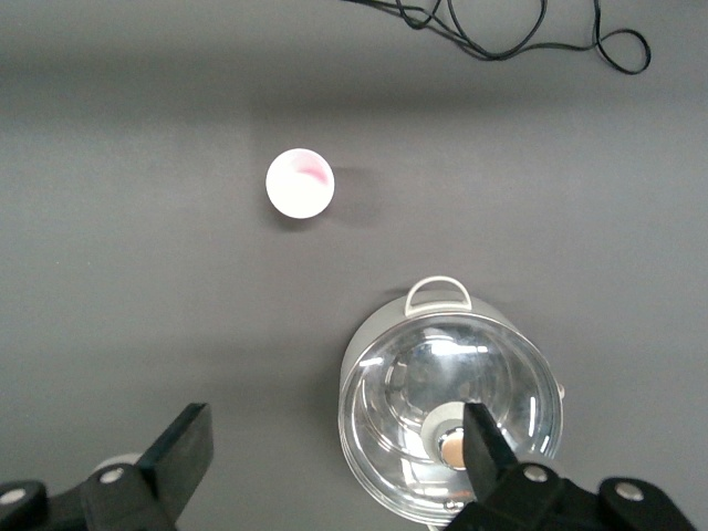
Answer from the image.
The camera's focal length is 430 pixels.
- the depth at the white pot at x=448, y=427? In millimeters, please. Format: JSON
- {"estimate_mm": 413}
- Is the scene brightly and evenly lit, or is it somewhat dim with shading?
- It is somewhat dim, with soft shadows and darker shading across the grey surface.
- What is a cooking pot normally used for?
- Cooking food
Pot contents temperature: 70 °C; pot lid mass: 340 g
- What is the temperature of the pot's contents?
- The pot's contents are at 70 °C.
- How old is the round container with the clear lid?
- I can't tell its age from the photo.
